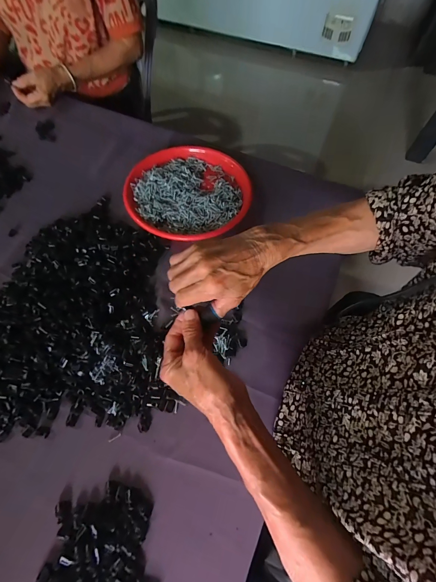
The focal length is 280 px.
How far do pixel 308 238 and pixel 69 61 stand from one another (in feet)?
2.537

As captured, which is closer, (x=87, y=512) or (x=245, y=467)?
(x=245, y=467)

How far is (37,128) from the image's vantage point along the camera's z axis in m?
0.632

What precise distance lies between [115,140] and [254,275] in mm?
528

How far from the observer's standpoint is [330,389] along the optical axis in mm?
332

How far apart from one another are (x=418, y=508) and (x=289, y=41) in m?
2.858

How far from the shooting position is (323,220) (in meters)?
0.336

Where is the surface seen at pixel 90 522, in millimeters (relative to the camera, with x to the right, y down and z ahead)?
(-144, 261, 316)

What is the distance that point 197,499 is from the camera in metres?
0.339

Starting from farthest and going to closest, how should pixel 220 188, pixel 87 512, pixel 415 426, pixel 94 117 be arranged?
pixel 94 117 → pixel 220 188 → pixel 87 512 → pixel 415 426

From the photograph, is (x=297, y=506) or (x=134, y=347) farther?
(x=134, y=347)

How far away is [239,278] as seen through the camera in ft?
0.960

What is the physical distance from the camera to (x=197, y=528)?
0.327 m

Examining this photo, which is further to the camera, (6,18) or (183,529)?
(6,18)

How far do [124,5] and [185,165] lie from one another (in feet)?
1.339

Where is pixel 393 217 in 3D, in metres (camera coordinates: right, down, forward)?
(0.207, -0.086, 0.331)

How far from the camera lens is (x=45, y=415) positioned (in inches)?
14.57

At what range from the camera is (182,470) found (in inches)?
13.82

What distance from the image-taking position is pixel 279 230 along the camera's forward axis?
0.322 meters

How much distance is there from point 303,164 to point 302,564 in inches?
60.05

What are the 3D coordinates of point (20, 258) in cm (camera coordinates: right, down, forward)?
(-34.0, -5.5, 48.3)

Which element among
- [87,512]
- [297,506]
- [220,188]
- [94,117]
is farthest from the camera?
[94,117]

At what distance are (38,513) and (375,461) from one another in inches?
14.58
